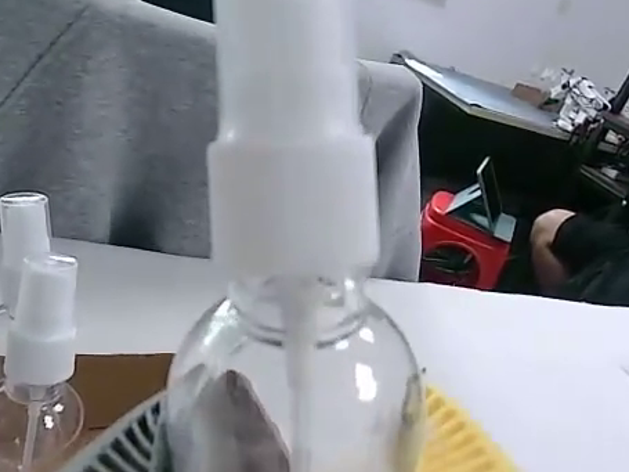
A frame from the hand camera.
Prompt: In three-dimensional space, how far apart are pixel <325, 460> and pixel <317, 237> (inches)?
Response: 1.3 in

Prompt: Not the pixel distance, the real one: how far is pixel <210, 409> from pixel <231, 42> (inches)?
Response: 2.2 in

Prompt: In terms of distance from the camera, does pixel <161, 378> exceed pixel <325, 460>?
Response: yep

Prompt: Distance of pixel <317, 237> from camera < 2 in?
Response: nope

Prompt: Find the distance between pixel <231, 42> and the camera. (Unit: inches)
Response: 3.6 in

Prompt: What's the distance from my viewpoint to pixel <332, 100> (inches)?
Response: 3.5 in

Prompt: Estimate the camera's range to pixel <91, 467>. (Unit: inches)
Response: 3.5 in

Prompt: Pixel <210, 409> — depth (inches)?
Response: 3.7 in

